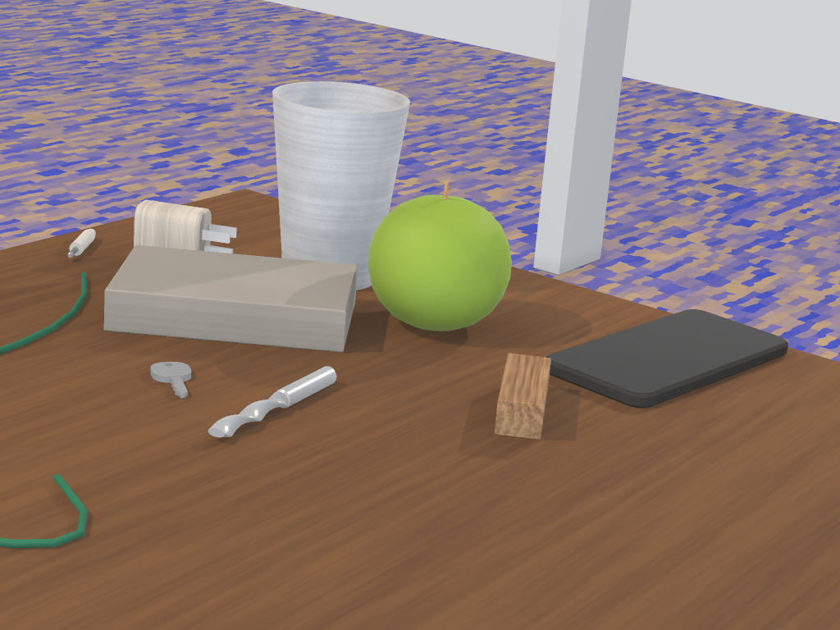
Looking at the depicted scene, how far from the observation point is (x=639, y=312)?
1072 millimetres

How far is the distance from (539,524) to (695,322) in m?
0.293

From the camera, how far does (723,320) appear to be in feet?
3.431

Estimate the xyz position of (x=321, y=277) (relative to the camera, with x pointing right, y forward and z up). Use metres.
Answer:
(-0.057, 1.008, 0.022)

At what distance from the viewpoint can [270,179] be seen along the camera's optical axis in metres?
4.339

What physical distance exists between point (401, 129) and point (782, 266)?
3.060 m

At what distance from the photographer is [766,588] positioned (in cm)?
74.0

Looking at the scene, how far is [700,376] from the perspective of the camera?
0.955 meters

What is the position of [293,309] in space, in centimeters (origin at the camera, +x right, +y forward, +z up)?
(-7.0, 95.8, 0.3)

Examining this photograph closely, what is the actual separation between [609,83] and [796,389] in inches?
111.43

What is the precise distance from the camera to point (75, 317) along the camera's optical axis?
984mm

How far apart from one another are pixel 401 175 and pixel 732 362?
11.581ft

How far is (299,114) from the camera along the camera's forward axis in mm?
1022

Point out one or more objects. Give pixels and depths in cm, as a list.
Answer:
- charger [179,227]: 106.9 cm
- plug [81,243]: 108.9 cm

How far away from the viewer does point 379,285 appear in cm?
99.1

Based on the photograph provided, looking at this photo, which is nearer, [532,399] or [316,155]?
[532,399]

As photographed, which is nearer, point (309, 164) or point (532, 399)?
point (532, 399)

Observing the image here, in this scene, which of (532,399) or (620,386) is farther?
(620,386)
